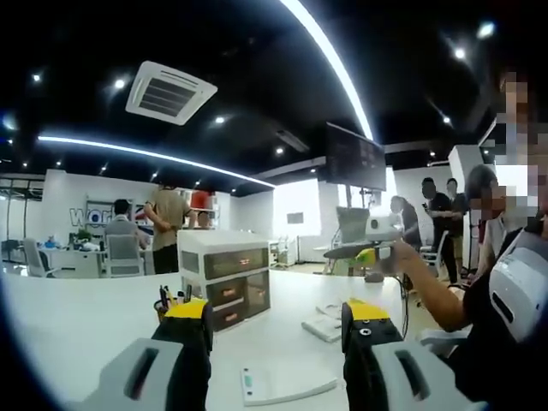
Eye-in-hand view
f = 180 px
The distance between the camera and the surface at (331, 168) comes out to ninety-one centimetres.
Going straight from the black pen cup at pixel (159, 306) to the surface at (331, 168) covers ninety-four centimetres.
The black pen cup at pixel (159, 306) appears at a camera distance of thirty centimetres.
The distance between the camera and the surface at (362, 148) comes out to one hundred centimetres.
